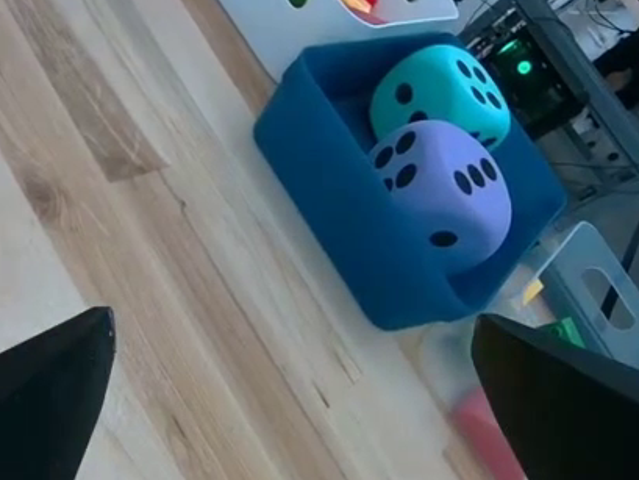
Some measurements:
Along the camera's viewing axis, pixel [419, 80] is 41.0 cm out.
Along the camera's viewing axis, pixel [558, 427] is 8.8 cm out.
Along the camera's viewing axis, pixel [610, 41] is 300.0 cm out.
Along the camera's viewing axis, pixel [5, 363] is 7.1 cm out.
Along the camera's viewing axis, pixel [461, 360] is 38.9 cm out.
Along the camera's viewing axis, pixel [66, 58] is 26.9 cm out.
